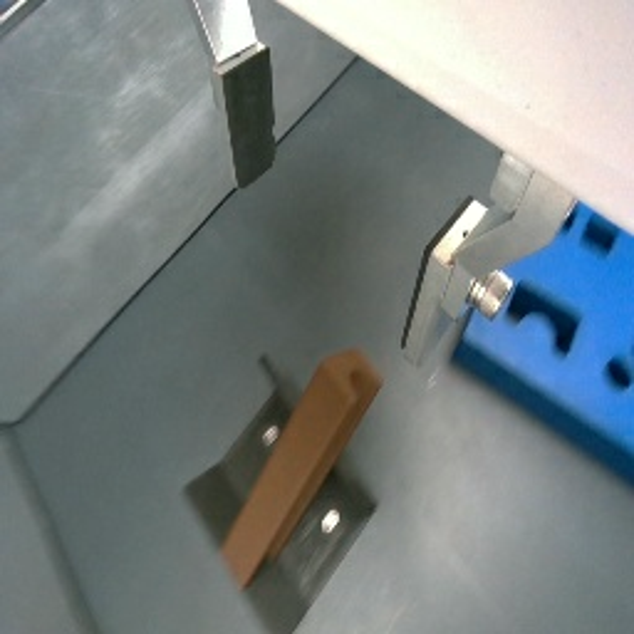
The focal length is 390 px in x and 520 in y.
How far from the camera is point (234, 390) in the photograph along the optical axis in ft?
1.229

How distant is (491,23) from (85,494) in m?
0.418

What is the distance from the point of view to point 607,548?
0.986 ft

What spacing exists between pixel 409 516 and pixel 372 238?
0.204 m

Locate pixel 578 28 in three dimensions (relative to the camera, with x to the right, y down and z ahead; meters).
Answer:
(0.045, -0.036, 0.064)

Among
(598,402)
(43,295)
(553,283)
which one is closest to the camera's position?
(598,402)

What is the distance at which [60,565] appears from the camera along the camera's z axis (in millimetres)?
343

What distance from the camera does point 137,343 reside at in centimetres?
40.3

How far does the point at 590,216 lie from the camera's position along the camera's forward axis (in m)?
0.329

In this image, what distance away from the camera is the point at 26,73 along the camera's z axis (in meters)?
0.351

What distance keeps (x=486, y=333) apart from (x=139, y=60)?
380 mm

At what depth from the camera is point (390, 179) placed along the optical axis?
0.422 metres

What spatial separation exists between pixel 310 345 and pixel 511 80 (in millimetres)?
312

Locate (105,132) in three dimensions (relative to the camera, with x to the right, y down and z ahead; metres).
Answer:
(-0.203, -0.138, 0.381)

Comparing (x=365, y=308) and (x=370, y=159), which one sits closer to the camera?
(x=365, y=308)

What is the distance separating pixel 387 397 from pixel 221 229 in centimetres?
22.6

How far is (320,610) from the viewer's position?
312mm

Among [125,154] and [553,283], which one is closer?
[553,283]

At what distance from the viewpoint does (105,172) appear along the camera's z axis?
38.6 cm

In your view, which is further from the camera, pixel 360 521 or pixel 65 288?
pixel 65 288

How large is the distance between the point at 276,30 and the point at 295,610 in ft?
1.422

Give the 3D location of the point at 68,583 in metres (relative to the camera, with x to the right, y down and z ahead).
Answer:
(-0.214, 0.177, 0.339)

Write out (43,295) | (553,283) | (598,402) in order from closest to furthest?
(598,402)
(553,283)
(43,295)
